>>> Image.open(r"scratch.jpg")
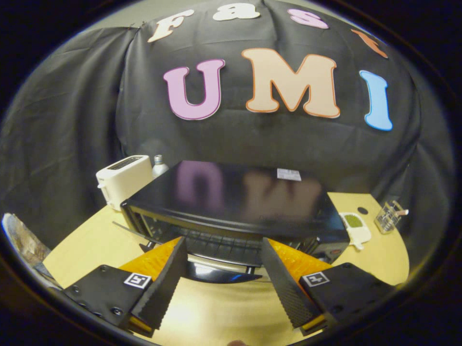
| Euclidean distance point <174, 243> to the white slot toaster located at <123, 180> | 465 millimetres |
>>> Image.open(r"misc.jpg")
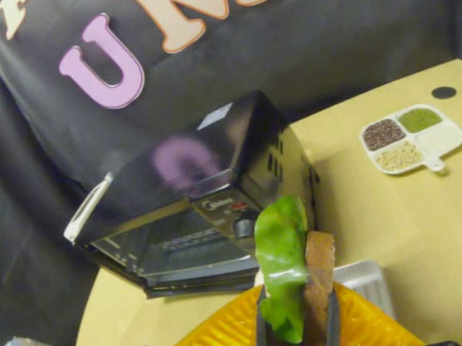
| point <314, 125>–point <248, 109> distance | 307 millimetres |
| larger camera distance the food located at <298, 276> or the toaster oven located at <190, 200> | the toaster oven |
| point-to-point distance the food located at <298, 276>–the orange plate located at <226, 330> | 42 millimetres |
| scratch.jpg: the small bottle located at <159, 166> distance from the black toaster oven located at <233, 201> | 335 millimetres |
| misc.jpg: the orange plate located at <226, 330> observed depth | 92 millimetres |
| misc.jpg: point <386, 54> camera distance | 510 millimetres |
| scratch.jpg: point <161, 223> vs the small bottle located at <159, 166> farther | the small bottle located at <159, 166> |
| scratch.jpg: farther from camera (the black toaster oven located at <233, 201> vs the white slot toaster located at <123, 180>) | the white slot toaster |
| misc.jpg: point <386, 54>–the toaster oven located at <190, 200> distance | 590 millimetres |
